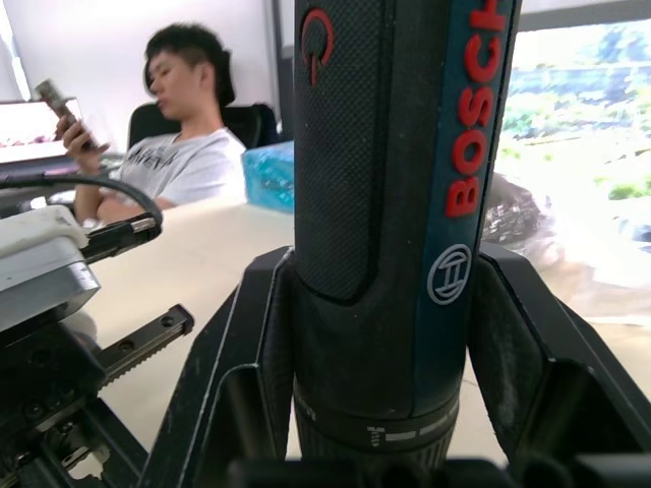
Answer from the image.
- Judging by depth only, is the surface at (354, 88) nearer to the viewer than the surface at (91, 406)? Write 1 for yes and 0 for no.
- 1
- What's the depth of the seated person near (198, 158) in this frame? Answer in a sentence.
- It's about 95.2cm away.
